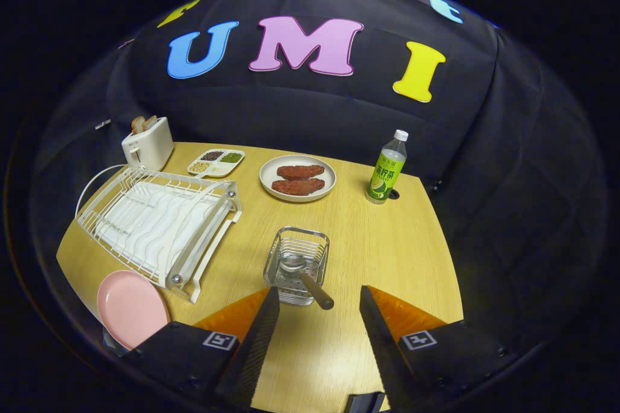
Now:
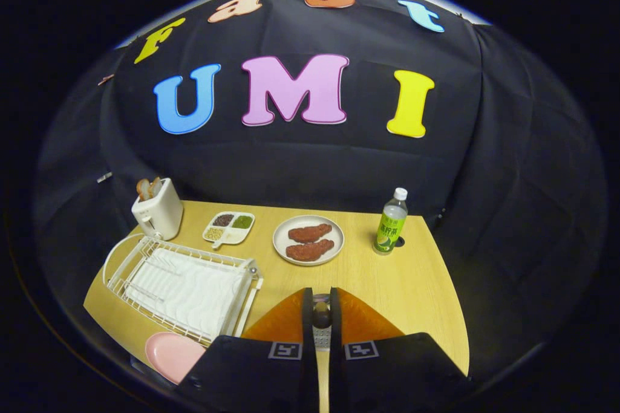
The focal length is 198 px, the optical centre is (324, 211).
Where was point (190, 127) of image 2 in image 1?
[196, 72]
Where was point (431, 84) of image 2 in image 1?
[442, 59]
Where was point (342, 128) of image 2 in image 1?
[347, 80]
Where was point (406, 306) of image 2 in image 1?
[397, 260]
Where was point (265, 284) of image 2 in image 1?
[243, 217]
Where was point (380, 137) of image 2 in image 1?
[385, 95]
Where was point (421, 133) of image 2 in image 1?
[427, 99]
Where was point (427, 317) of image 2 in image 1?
[420, 276]
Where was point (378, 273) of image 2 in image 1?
[369, 220]
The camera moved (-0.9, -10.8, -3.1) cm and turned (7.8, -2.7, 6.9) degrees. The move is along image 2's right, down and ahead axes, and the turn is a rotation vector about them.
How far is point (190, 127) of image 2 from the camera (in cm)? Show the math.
Match in image 1: (196, 72)
Lens distortion: too large to triangulate
Estimated depth ≈ 53.8 cm
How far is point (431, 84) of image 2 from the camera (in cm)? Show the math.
Match in image 1: (442, 59)
Lens distortion: too large to triangulate
Estimated depth ≈ 47.0 cm
